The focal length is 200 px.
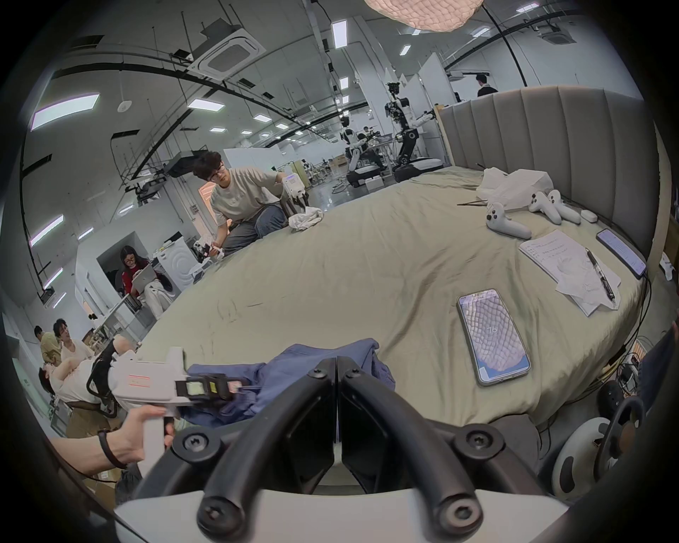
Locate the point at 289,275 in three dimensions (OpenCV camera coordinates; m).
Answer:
(-0.152, 0.010, 0.599)

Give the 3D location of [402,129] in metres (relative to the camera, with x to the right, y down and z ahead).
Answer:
(0.830, -1.897, 2.161)

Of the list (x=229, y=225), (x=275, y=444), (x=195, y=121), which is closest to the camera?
(x=275, y=444)

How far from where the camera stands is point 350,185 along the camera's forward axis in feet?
14.333

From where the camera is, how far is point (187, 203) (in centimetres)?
586.8

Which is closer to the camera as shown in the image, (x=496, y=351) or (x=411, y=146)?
(x=496, y=351)

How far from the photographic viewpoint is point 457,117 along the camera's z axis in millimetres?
667

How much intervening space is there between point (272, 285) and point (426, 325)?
17.93 inches

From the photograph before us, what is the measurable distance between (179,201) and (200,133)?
262.2cm

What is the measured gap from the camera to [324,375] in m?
0.080

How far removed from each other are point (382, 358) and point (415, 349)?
47 mm

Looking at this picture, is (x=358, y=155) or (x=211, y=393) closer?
(x=211, y=393)

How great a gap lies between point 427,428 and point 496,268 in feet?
1.183

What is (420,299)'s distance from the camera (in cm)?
32.4

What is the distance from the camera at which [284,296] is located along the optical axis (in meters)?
0.510

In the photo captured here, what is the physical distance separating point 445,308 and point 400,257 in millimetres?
188

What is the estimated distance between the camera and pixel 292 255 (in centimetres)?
73.2

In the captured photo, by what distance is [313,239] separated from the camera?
78.0cm

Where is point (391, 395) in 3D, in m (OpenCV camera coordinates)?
(0.020, 0.047, 0.066)

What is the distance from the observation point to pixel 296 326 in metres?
0.391

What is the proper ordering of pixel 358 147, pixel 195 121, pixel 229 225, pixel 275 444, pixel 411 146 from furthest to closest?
pixel 195 121, pixel 358 147, pixel 411 146, pixel 229 225, pixel 275 444

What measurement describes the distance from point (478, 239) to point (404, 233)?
0.680 ft
